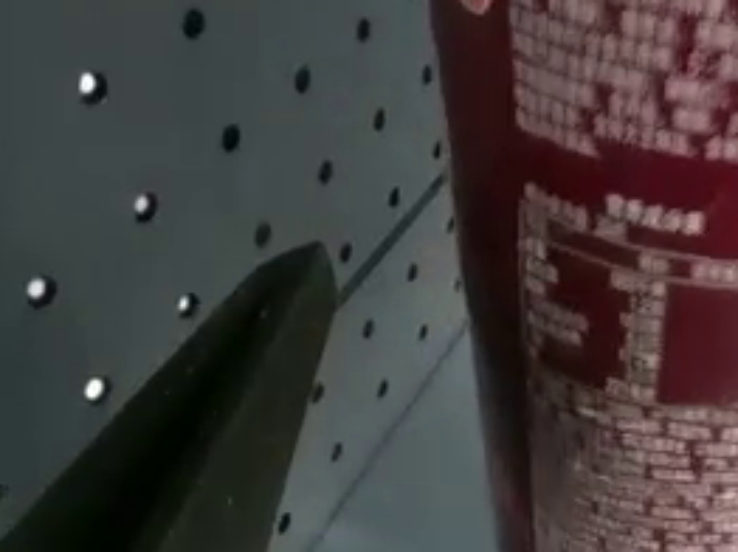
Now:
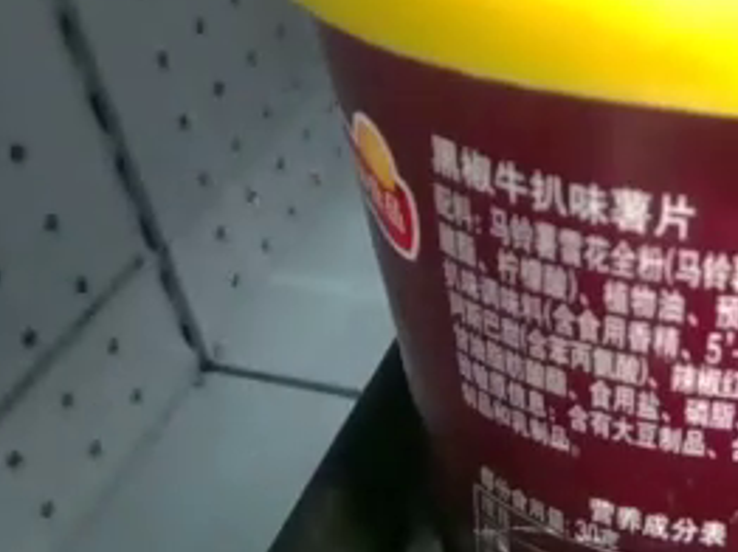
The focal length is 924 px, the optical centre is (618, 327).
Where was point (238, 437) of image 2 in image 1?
hidden
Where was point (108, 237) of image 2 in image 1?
hidden
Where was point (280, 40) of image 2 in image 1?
out of view
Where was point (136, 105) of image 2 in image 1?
out of view
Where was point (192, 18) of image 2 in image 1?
out of view
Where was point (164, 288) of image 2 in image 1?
hidden
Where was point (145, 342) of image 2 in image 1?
hidden
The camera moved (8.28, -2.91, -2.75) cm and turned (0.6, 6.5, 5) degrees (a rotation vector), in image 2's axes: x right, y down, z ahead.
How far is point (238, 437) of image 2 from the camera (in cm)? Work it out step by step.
Same point in image 1: hidden, so can't triangulate
Depth ≈ 31.9 cm
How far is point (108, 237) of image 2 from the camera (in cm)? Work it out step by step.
Same point in image 1: hidden, so can't triangulate
Depth ≈ 29.5 cm
